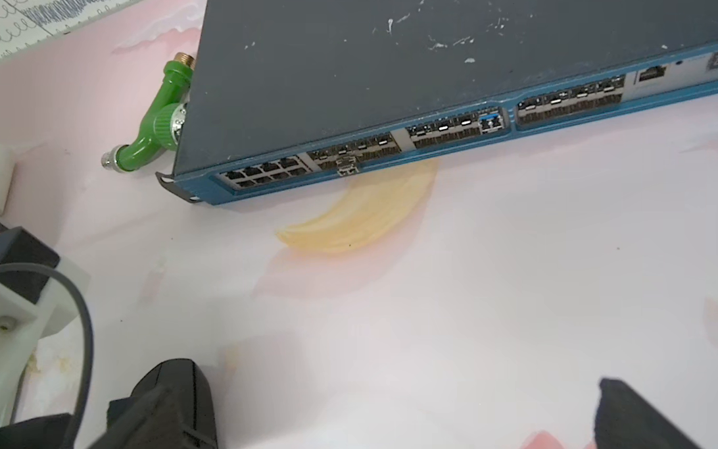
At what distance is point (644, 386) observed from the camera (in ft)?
0.703

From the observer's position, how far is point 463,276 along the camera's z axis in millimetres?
262

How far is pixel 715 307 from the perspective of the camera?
211 mm

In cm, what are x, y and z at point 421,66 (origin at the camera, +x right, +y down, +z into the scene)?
(4.0, -9.4, 26.9)

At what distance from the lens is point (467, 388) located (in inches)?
9.63

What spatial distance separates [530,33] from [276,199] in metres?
0.203

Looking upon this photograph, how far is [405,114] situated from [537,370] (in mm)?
148

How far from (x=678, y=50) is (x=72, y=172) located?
49.3 cm

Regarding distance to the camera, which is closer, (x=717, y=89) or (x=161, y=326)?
(x=717, y=89)

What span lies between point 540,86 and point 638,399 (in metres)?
0.185

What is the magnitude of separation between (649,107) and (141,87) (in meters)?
0.440

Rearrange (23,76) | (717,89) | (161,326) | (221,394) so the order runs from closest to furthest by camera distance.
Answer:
(717,89) < (221,394) < (161,326) < (23,76)

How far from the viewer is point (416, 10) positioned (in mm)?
284

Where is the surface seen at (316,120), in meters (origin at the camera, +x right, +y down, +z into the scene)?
(-0.027, -0.065, 0.285)

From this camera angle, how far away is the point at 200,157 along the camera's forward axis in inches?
12.32

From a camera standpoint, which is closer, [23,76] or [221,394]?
[221,394]

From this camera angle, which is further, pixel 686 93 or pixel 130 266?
pixel 130 266

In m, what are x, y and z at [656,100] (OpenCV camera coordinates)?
(0.176, -0.068, 0.243)

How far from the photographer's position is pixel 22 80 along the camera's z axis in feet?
1.733

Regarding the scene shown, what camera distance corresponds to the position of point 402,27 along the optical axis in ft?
0.932

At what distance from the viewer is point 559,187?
256 mm

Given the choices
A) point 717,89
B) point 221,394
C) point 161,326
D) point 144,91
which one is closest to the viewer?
point 717,89

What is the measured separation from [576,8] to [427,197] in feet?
0.456
